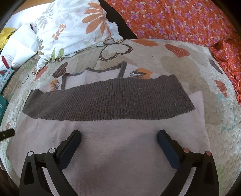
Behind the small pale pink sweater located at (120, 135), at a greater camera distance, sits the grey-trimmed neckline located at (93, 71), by 0.085 metres.
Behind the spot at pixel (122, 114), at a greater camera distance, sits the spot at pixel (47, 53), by 0.170 metres.
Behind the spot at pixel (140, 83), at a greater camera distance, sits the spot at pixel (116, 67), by 0.038 metres.
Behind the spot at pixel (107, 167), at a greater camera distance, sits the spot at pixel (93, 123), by 0.031 metres.
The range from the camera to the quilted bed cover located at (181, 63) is 0.182 metres.
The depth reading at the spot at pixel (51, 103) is 0.151 metres.
